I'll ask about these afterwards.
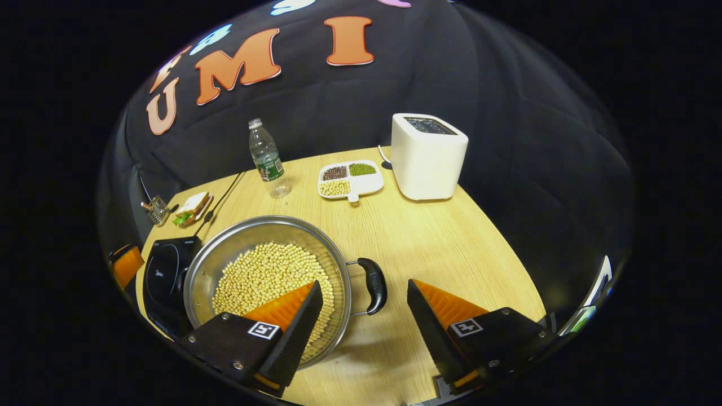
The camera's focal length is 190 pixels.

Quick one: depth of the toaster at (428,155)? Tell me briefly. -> Around 26.8 cm.
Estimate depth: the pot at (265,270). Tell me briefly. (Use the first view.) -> Maybe 24.7 cm.
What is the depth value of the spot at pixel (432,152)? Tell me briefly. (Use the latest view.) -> 26.3 cm from the camera.
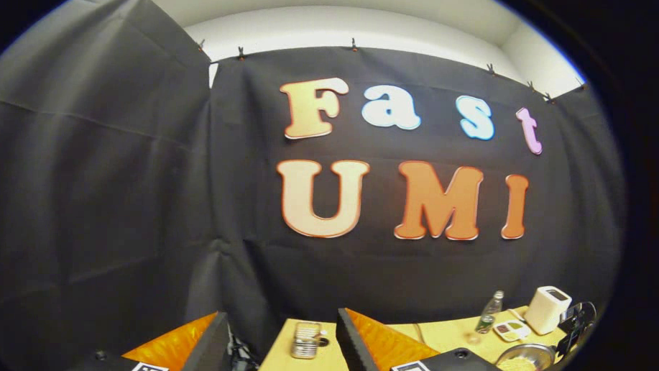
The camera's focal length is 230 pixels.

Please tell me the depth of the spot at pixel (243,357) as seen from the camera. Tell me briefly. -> Approximately 91.1 cm.
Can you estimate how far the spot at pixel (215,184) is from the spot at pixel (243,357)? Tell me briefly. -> roughly 115.3 cm
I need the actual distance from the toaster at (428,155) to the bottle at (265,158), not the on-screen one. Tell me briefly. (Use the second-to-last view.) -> Best guess: 32.6 cm.
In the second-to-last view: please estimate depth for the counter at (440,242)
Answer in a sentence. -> Its depth is about 27.6 cm.
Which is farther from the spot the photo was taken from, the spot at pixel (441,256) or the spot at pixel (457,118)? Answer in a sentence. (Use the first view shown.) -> I think the spot at pixel (457,118).
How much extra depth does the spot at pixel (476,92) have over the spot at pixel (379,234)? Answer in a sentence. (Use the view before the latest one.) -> That's about 16.4 cm.
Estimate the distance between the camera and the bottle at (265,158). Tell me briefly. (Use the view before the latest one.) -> 34.0 cm or so.
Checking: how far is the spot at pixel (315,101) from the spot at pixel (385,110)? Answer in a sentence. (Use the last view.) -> My estimate is 28.1 cm.
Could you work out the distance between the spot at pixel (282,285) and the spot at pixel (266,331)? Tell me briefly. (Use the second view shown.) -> Roughly 39.3 cm in a straight line.
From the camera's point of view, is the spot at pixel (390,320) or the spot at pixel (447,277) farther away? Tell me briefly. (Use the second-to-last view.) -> Looks like the spot at pixel (447,277).
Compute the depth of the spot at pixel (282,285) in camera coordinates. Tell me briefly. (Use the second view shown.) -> Estimated at 79.7 cm.
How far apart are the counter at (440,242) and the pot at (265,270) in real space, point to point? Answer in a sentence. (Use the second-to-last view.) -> I get 29.2 cm.
